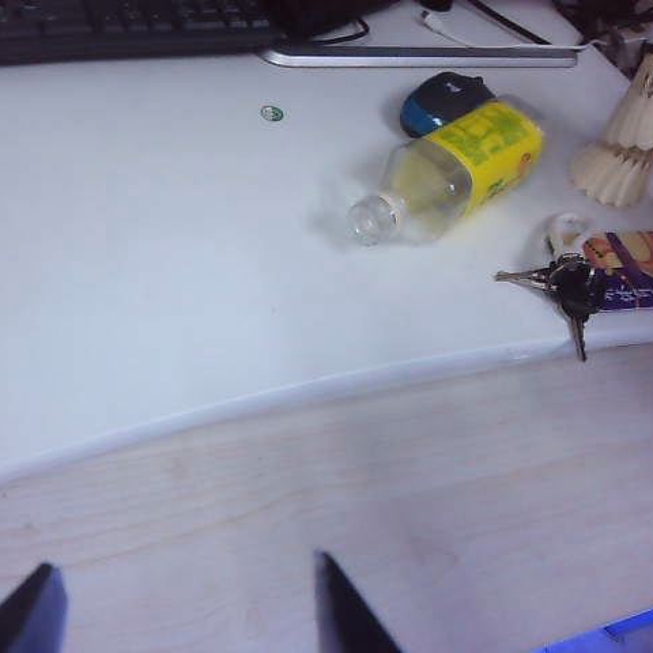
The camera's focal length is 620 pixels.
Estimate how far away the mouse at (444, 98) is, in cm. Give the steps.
Actual size ≈ 7.5 cm
Opposite edges: (400, 122), (481, 78)
Size in the image = sqrt((481 - 400)^2 + (122 - 78)^2) = 92 px
Distance from the camera = focal length * actual size / size in the image = 620 * 7.5 / 92 = 50.5 cm
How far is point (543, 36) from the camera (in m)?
0.63
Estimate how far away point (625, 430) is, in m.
0.43
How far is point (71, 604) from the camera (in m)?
0.31
